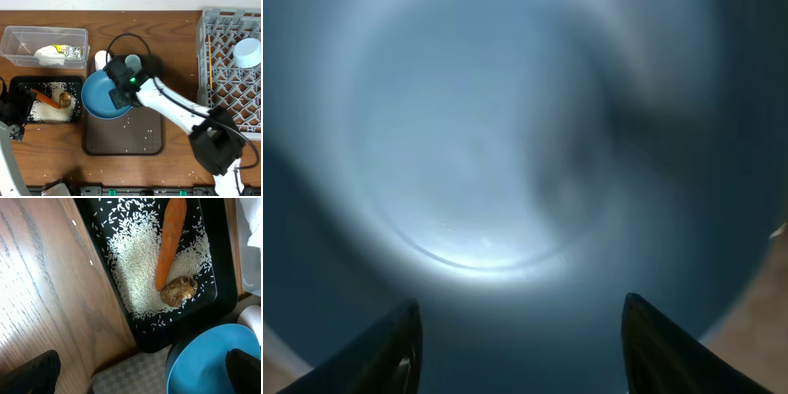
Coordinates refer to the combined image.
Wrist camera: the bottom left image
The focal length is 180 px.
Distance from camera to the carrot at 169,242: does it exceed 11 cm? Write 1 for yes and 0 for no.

1

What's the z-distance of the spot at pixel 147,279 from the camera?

27.7 cm

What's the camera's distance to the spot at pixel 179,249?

27.4 cm

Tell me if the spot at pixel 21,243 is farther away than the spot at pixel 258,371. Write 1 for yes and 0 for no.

1

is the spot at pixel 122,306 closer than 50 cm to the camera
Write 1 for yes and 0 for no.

1

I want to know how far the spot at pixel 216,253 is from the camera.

28.2 cm

